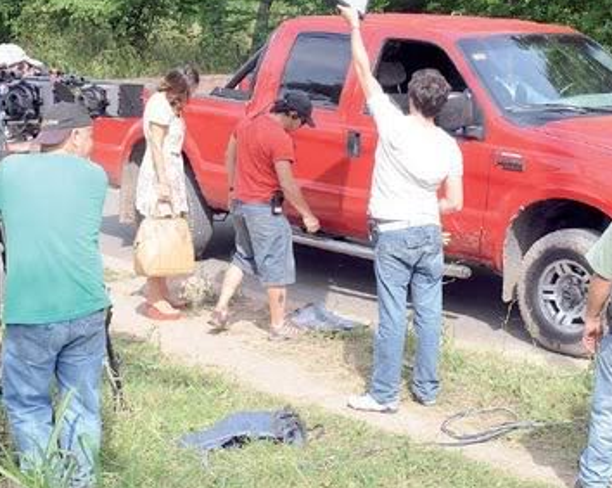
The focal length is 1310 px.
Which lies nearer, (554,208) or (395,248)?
(395,248)

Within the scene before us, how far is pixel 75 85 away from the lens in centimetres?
583

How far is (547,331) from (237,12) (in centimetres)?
1686

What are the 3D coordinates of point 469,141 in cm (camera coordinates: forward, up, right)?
(795, 63, 100)

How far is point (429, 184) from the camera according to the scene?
636 cm

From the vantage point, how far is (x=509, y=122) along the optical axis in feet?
25.7

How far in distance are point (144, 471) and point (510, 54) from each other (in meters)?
4.28

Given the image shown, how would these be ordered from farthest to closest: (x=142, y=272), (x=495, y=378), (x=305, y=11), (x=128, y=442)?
(x=305, y=11) > (x=142, y=272) > (x=495, y=378) > (x=128, y=442)

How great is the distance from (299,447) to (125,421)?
796mm

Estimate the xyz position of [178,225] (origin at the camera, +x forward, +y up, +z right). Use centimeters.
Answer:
(838, 12, -81)

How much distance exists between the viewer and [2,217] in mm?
4798

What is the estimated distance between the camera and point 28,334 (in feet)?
15.9

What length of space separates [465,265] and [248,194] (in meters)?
1.51

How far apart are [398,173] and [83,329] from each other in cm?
207

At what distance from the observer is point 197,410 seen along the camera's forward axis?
6.33 m

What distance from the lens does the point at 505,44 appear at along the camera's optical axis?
331 inches

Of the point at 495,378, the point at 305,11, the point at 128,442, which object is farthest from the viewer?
the point at 305,11

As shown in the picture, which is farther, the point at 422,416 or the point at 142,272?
the point at 142,272

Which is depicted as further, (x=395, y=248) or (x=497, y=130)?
(x=497, y=130)

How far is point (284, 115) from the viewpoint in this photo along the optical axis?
775 cm

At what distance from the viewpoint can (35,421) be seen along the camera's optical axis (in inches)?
195

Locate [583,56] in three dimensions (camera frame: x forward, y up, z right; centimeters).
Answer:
(868, 126, 187)

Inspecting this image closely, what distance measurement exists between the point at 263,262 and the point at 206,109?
2181mm
